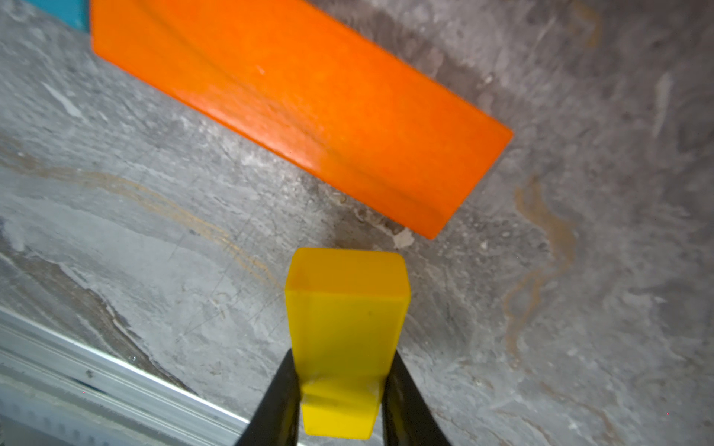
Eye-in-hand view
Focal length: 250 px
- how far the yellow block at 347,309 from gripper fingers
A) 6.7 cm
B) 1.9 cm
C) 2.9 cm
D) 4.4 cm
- D
